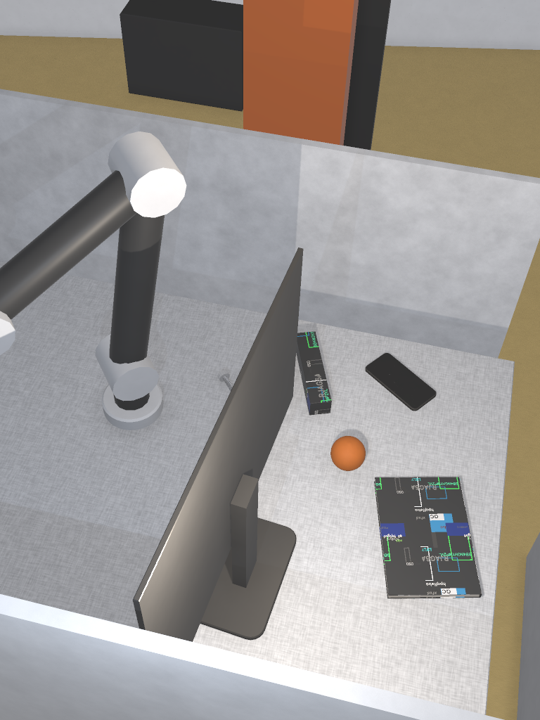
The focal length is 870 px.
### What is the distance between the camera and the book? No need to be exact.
The book has a depth from the camera of 5 feet.

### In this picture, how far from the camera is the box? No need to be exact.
The box lies at roughly 6 feet from the camera.

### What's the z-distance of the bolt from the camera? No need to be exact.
The z-distance from the camera to the bolt is 6 feet.

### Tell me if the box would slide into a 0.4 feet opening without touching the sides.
Yes.

